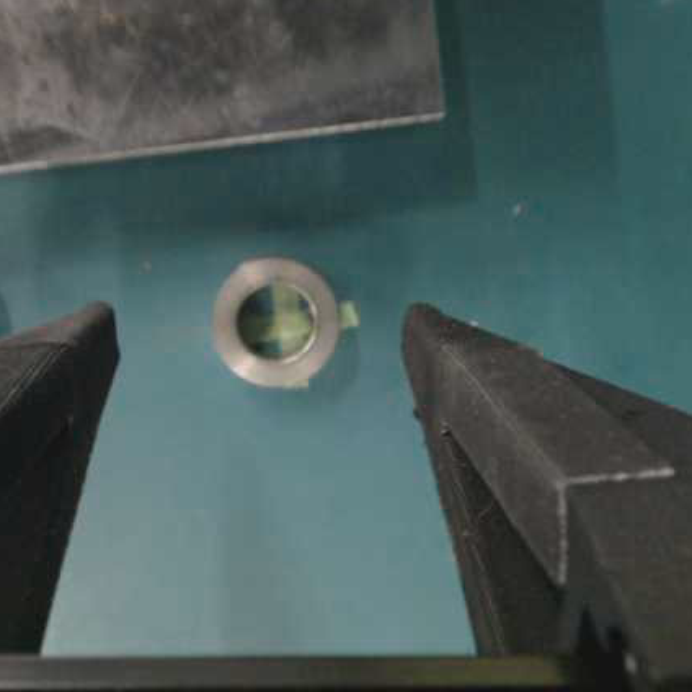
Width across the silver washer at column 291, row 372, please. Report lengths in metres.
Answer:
0.025
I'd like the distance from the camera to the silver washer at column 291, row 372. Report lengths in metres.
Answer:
0.210
